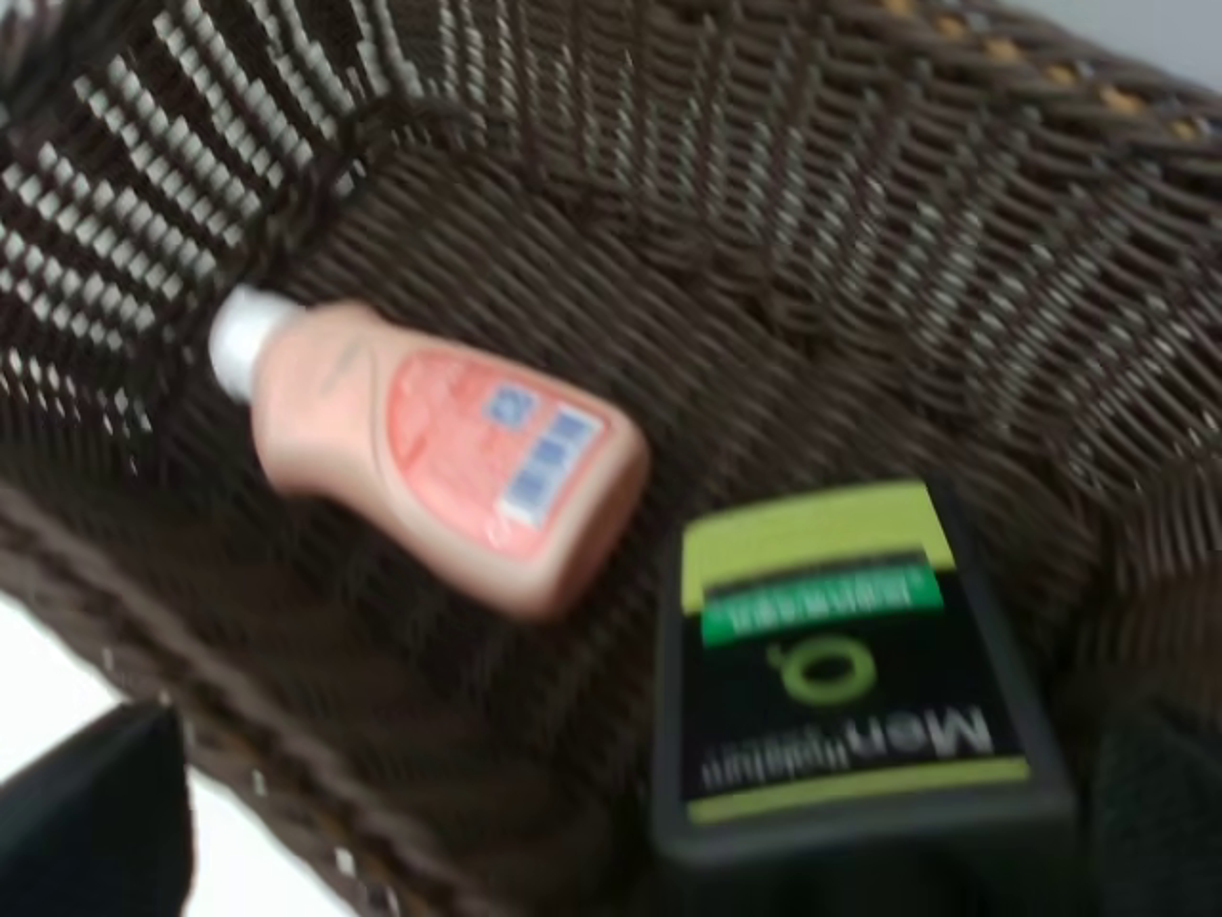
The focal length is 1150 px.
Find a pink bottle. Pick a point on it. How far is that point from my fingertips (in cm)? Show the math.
Where the fingertips would meet: pixel (655, 761), depth ≈ 12.0 cm
Pink bottle: pixel (440, 447), depth ≈ 25.2 cm
Ahead = object depth − fingertip depth = 25.2 − 12.0 = 13.2 cm
Right of the fingertips ≈ -4.2 cm
Down from the fingertips ≈ -3.5 cm
Total distance = √(ahead² + right² + down²) = √(13.2² + (-4.2)² + (-3.5)²) = 14.3 cm
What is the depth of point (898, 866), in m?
0.166
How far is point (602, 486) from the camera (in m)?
0.245
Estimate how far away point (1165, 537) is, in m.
0.241
